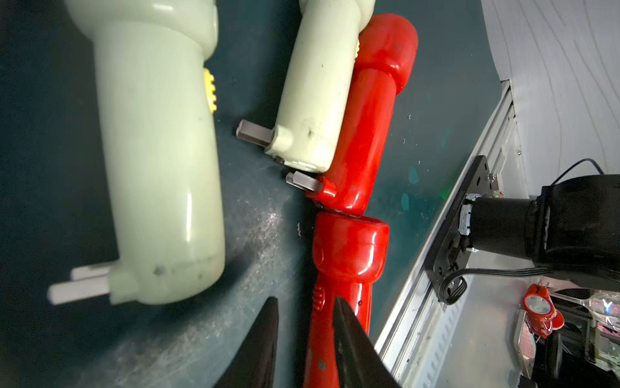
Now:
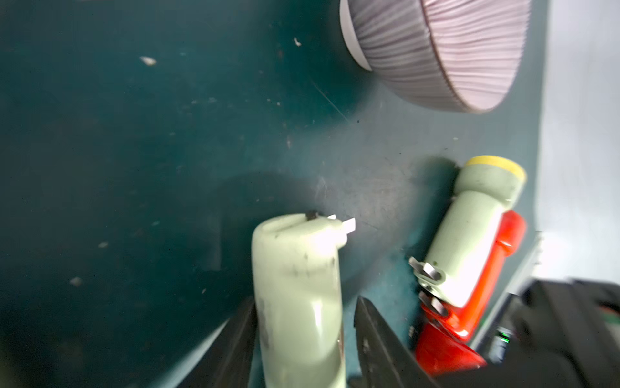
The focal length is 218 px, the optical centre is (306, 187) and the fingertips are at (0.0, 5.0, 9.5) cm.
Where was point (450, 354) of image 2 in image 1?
[337, 235]
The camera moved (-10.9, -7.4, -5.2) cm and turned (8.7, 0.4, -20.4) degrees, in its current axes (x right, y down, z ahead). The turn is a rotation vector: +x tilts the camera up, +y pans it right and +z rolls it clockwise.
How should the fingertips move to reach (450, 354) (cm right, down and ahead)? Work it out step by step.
Same point in image 1: (337, 235)
Lens distortion: small
Corrected for the turn = (337, 235) rotated by (-8.7, -0.4, 20.4) degrees = (311, 279)
Shift in x = 311 - 450 = -139 px
Pixels from centre = 311 - 306 = 5 px
Depth = (focal length × move right - pixels from centre × move ahead) / shift = (218 × (-10.9) - 5 × (-5.2)) / (-139) = (-2376.2 - (-26)) / (-139) = -2350.2 / (-139) = 16.9 cm
Right of the camera ≈ 11.2 cm
Down from the camera ≈ 12.2 cm
Offset = (right, down, depth) - fingertips = (11.2, 12.2, 16.9) - (0.0, 5.0, 9.5) = (11.2, 7.2, 7.4) cm
Between the fingers? no
